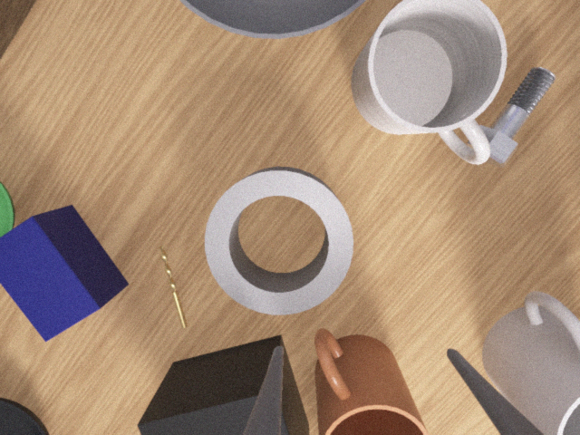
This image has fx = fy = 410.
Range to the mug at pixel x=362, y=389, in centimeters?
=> Its depth is about 29.4 cm.
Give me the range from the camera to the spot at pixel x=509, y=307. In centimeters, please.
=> I'd say 36.6 cm.
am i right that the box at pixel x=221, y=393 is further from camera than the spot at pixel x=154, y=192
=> No.
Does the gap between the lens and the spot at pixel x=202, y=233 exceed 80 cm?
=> No.
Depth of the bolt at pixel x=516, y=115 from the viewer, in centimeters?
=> 31.2 cm or so.
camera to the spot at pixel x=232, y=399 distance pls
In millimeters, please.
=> 296 mm.
